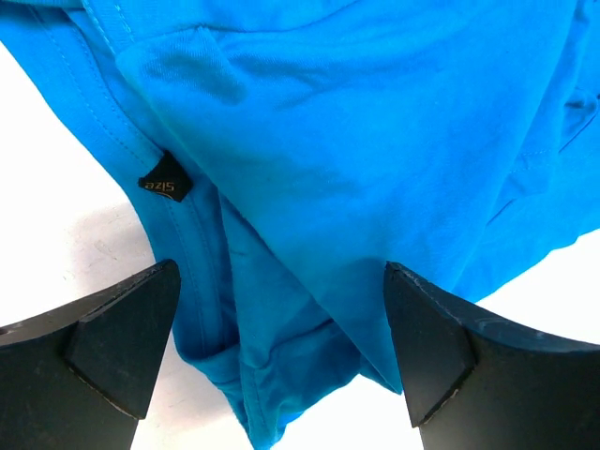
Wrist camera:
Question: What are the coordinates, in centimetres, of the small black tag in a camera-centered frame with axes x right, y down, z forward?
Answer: [-4.5, -1.7, 13.3]

